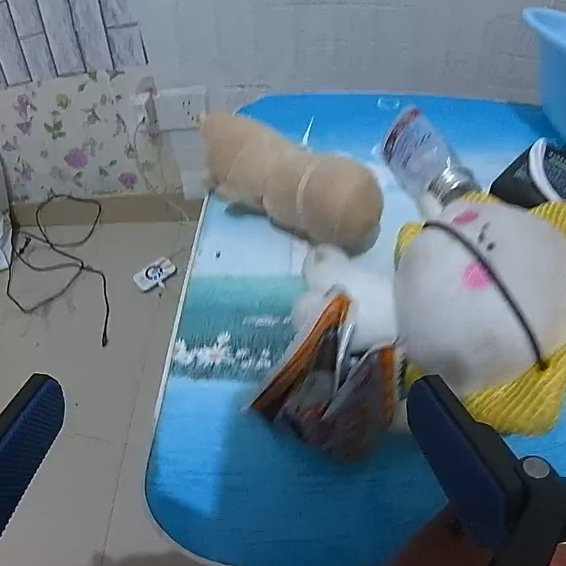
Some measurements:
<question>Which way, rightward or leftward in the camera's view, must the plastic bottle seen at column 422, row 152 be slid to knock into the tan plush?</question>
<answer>leftward</answer>
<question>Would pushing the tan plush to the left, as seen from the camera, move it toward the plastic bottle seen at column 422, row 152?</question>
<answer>no</answer>
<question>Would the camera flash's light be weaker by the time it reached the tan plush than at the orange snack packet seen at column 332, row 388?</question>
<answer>yes</answer>
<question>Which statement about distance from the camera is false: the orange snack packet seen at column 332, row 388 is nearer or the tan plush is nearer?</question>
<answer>the tan plush is nearer</answer>
